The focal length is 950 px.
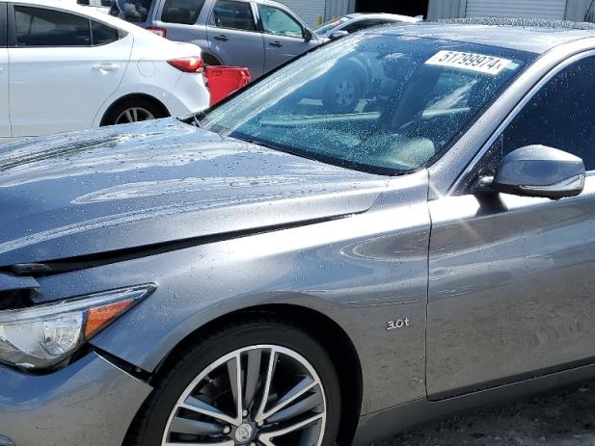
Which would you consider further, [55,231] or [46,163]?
[46,163]

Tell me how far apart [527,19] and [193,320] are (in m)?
2.51

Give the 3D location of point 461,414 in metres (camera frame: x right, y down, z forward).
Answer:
(0.63, 0.74, 3.62)

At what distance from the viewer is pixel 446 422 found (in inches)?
158

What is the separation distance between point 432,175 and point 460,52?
785 mm

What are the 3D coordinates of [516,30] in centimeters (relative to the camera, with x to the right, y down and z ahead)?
(92, -81, 405)

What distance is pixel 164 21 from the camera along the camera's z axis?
14.2m

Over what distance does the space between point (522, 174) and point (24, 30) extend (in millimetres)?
6496

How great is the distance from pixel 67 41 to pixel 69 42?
26 millimetres

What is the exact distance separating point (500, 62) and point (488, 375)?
1200 millimetres

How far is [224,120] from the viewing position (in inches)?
162

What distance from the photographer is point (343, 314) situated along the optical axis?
2991mm

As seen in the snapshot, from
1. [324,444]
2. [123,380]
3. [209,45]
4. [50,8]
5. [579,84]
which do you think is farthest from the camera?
[209,45]

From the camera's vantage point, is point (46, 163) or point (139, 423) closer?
point (139, 423)

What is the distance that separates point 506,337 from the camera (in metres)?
3.40

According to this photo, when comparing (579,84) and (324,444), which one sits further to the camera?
(579,84)

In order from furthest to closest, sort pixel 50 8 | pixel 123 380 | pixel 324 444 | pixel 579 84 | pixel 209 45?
1. pixel 209 45
2. pixel 50 8
3. pixel 579 84
4. pixel 324 444
5. pixel 123 380

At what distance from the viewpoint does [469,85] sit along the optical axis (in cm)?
361

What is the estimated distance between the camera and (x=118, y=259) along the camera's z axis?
9.03ft

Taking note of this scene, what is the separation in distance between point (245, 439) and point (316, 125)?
4.54ft

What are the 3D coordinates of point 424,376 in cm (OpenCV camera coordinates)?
(44, 53, 324)

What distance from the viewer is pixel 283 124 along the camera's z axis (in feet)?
12.8

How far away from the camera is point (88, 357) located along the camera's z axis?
8.60ft
